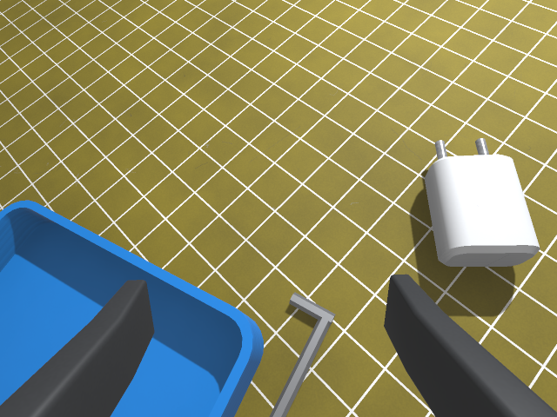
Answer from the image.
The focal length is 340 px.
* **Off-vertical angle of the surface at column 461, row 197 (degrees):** 86
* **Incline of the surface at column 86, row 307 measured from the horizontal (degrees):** 0
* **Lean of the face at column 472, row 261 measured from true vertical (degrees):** 0
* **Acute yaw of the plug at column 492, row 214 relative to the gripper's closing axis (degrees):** 86
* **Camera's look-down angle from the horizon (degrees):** 63
